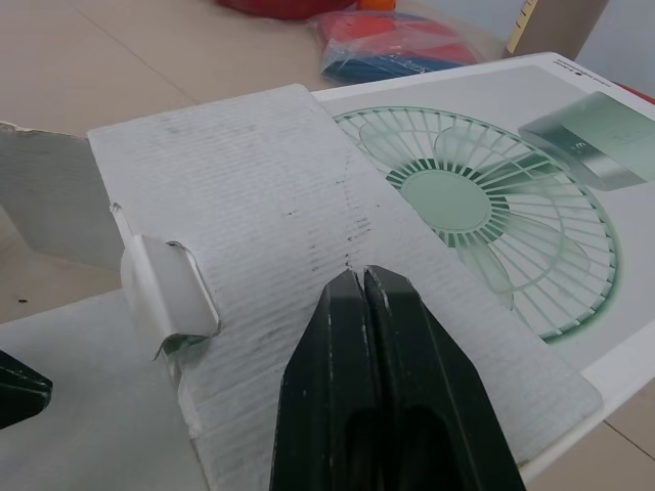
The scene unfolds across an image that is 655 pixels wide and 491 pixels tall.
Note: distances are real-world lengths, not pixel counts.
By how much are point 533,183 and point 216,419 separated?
0.13 metres

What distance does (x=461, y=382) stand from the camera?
0.06 meters

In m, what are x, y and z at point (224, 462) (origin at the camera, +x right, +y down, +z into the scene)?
(-0.019, 0.041, 0.075)

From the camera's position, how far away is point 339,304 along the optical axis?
0.08 m

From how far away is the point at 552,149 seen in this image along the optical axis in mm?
160

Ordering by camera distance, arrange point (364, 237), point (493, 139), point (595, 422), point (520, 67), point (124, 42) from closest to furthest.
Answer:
point (595, 422), point (364, 237), point (493, 139), point (520, 67), point (124, 42)

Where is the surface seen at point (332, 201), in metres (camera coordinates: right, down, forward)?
(0.001, -0.014, 0.124)

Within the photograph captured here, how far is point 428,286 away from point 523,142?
0.09 metres

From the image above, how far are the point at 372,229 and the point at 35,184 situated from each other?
13.2 cm

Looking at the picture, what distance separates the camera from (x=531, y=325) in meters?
0.10

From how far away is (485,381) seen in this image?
9.1 centimetres

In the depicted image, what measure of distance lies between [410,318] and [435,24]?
476 mm

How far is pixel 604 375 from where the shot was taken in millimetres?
97

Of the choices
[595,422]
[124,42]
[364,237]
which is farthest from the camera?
[124,42]

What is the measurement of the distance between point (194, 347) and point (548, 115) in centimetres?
17.6

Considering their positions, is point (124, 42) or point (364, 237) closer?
point (364, 237)

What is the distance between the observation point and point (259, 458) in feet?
0.25

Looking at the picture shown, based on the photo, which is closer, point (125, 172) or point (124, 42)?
point (125, 172)

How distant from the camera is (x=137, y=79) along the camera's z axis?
1.099 feet

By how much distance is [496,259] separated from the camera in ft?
0.39

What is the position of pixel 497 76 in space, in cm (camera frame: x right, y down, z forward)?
(8.6, -8.5, 20.2)

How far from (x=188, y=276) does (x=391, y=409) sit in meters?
0.06

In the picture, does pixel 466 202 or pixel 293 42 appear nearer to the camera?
pixel 466 202
